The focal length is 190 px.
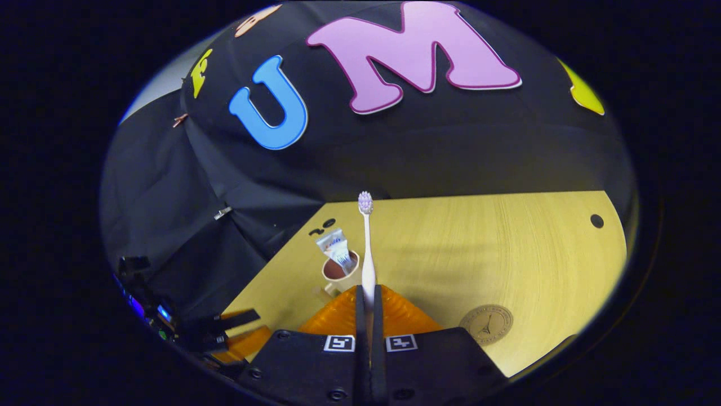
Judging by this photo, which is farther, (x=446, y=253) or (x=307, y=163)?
(x=307, y=163)

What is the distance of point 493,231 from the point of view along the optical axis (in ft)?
1.079

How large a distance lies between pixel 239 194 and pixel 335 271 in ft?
2.509

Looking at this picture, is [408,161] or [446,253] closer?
[446,253]

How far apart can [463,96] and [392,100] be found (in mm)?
149

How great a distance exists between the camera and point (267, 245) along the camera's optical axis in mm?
909

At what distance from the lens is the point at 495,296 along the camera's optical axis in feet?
0.677

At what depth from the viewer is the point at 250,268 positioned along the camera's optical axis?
85.3 cm

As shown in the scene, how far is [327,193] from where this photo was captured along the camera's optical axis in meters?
0.706

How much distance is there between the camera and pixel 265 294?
448mm

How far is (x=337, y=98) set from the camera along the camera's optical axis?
13.41 inches

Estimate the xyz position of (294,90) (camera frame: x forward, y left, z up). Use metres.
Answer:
(0.337, 0.165, 0.330)

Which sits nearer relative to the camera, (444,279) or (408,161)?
(444,279)

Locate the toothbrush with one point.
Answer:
(367, 248)

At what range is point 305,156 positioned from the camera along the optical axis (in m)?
0.544

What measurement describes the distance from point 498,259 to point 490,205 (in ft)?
0.635

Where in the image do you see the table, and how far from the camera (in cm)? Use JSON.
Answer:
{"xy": [507, 248], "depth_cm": 27.2}

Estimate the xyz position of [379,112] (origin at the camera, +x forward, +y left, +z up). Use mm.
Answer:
(347, -40, 238)

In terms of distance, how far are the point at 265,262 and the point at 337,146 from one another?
868mm
